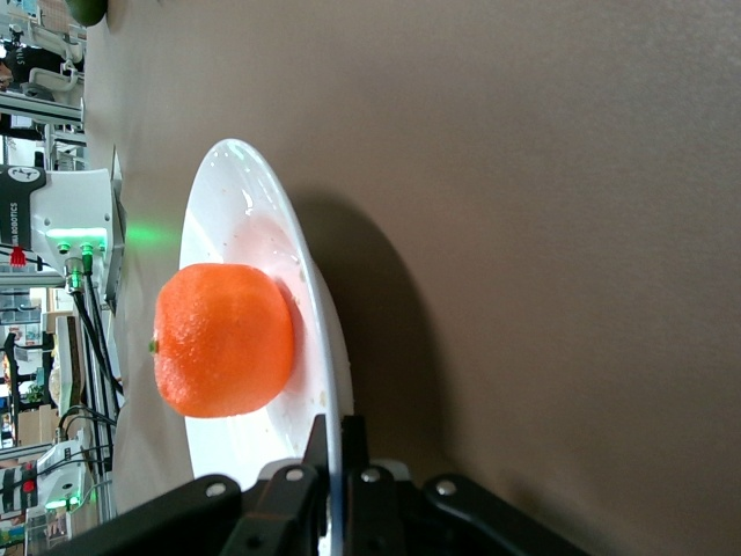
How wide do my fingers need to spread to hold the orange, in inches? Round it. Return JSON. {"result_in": 2}
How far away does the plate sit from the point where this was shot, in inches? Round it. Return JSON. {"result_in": 9}
